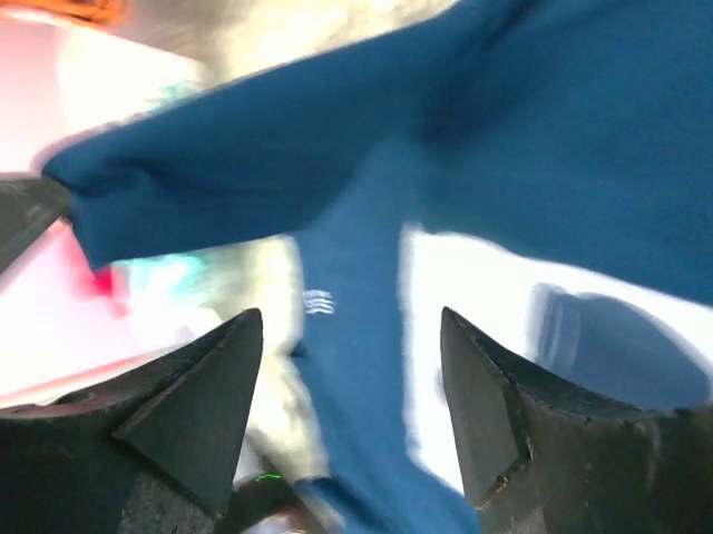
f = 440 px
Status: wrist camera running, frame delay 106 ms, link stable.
Let me know the depth of the point at (535, 146). Answer in centimetres. Answer in a sentence.
The point at (535, 146) lies at roughly 19.2 cm from the camera.
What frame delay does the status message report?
106 ms
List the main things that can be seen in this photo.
Blue fabric, black gripper fingers, a white surface
what's the real distance the point at (535, 146) to the surface at (426, 86)
Answer in centimetres. Answer in a sentence.
distance from the point at (535, 146) to the surface at (426, 86) is roughly 5.6 cm
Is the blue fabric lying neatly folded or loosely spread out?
Loosely spread out
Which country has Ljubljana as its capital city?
Ljubljana is the capital of Slovenia.
What's the depth to the surface at (353, 408) (centimetres)? Answer in a sentence.
Looking through the camera, the surface at (353, 408) is about 38.4 cm away.
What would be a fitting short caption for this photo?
Blue fabric near a robot gripper
